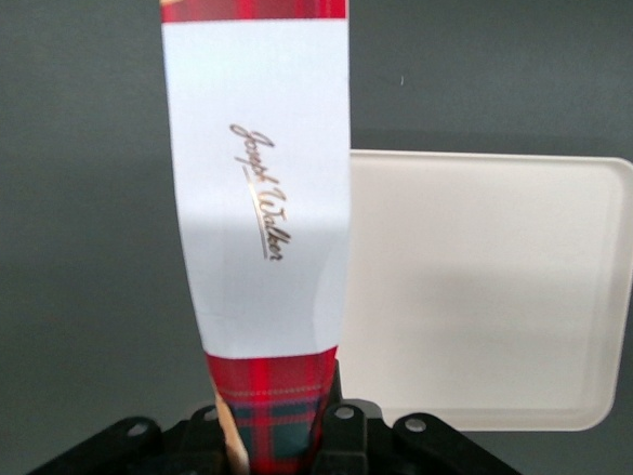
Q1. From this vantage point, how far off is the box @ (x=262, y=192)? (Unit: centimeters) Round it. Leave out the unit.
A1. 10

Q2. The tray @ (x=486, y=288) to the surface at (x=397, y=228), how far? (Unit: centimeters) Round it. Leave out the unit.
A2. 11

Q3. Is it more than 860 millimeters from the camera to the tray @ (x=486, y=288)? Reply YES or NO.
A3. NO

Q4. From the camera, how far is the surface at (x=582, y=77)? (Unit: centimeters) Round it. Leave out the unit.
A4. 38

